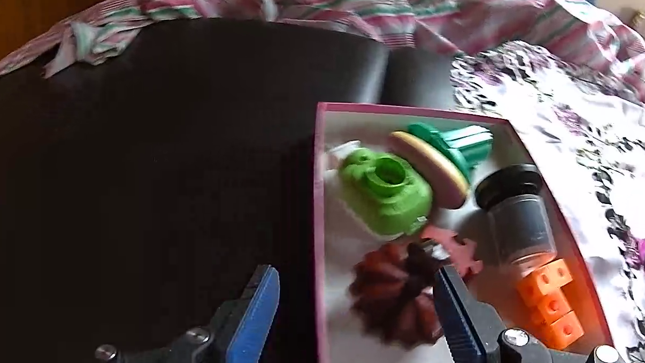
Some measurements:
1. Set the gripper width for the light green toy at (382,188): how wide is it, in cm?
4.7 cm.
2. Along its longest axis, how long is the light green toy at (382,188), in cm?
6.8 cm.
3. Q: distance between the striped blanket at (468,0) and the light green toy at (382,188), in cm?
60.4 cm.
